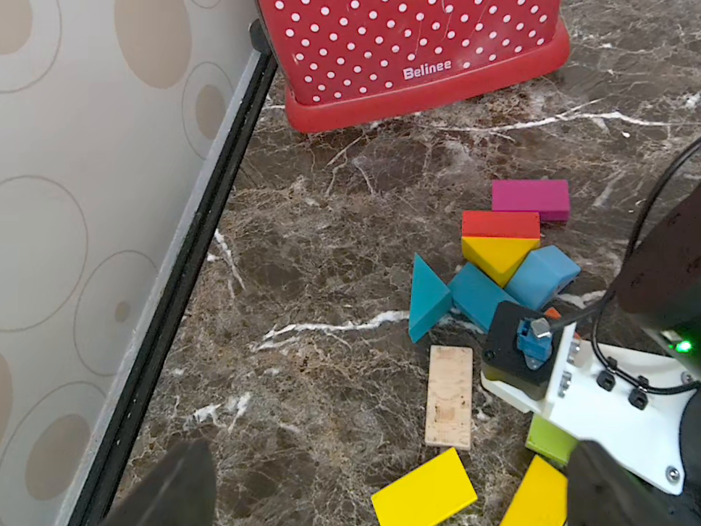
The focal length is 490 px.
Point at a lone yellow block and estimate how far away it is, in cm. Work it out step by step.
Pixel: (422, 499)
Opposite edges: (380, 525), (466, 473)
Apparent size = sqrt((466 - 380)^2 + (525 - 473)^2) = 100 px
True size ≈ 6.0 cm
Distance from the camera = focal length * true size / apparent size = 490 * 6.0 / 100 = 29.4 cm
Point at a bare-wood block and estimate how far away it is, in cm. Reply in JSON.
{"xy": [450, 396], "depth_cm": 32.6}
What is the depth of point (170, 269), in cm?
49.4
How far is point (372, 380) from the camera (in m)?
0.355
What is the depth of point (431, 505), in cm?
29.5
